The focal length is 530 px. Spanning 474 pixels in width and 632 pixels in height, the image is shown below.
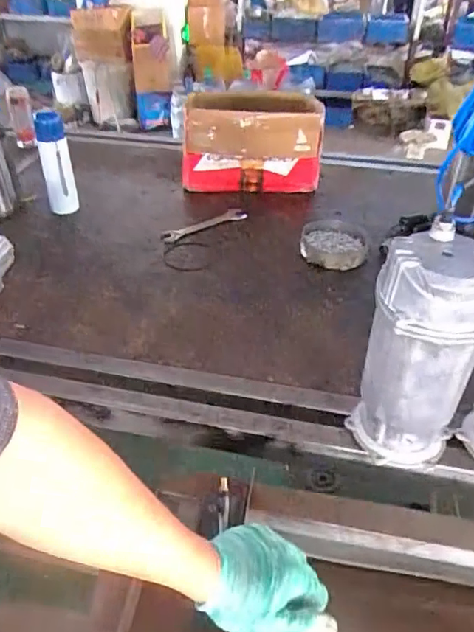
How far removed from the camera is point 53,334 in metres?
0.93

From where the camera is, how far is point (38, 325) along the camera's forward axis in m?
0.94

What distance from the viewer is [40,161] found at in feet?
4.26

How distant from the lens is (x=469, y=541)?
64.6cm

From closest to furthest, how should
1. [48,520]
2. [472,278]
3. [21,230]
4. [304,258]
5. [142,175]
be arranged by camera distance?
[48,520]
[472,278]
[304,258]
[21,230]
[142,175]

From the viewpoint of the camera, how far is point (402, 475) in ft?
2.44

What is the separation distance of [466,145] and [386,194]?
0.82 meters

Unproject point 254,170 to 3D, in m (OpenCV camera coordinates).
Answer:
(0.045, -0.381, 1.365)

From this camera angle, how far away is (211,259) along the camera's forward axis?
114.6 centimetres

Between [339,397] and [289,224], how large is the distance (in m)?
0.73

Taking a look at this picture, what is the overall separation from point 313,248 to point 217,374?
396 millimetres

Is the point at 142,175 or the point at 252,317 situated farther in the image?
the point at 142,175

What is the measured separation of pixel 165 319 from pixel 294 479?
37.4cm

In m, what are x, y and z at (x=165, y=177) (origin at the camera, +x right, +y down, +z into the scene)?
(-0.195, -0.380, 1.423)

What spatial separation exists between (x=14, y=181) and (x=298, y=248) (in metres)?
0.71

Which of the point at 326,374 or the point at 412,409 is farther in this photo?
the point at 326,374

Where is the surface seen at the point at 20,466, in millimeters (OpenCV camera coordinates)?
(-163, 113, 398)

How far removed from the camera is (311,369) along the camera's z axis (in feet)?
2.85

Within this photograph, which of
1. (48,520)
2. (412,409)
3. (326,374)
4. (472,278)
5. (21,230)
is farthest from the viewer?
(21,230)

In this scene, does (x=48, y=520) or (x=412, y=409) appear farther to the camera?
(x=412, y=409)

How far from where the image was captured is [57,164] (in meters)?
1.28

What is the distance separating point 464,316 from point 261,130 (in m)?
0.90

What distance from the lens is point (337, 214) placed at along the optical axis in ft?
4.32
